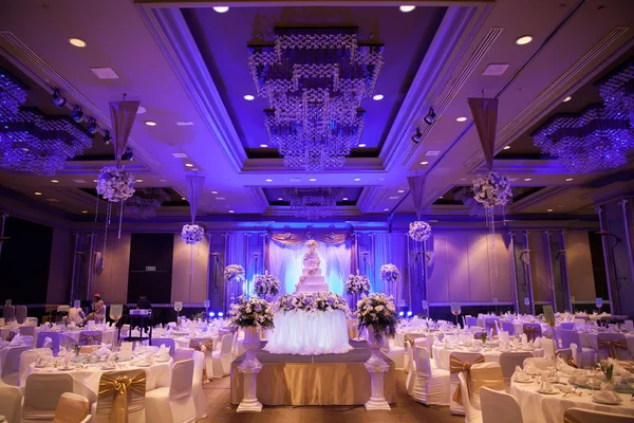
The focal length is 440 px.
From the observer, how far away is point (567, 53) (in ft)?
18.0

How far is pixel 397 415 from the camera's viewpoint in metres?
5.98

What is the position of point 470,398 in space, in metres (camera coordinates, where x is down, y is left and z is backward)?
(1.95, -1.61, -4.60)

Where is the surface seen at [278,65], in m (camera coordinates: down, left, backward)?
(-2.12, 0.56, -6.36)

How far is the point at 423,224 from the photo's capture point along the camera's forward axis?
1162 centimetres

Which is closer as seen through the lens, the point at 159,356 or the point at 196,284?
the point at 159,356

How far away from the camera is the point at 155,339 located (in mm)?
7098

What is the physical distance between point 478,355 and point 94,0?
5.87 metres

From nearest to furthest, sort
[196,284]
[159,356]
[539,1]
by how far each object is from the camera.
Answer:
[539,1], [159,356], [196,284]

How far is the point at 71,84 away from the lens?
627cm

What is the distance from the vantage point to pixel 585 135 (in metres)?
8.23

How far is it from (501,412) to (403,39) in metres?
4.77

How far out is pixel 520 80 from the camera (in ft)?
20.3

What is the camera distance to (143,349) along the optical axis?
5.66 meters

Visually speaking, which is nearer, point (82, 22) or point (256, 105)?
point (82, 22)

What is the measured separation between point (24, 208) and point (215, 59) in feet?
34.7

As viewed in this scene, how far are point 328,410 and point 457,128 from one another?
523 cm

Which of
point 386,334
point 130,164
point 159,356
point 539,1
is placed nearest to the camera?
point 539,1

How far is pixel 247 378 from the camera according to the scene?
20.6ft

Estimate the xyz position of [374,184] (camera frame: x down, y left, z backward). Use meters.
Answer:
(-0.74, -1.57, -12.00)

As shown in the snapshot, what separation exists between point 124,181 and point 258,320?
3.11 m

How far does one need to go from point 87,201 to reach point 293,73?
10.7 m

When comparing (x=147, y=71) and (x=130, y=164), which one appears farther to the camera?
(x=130, y=164)
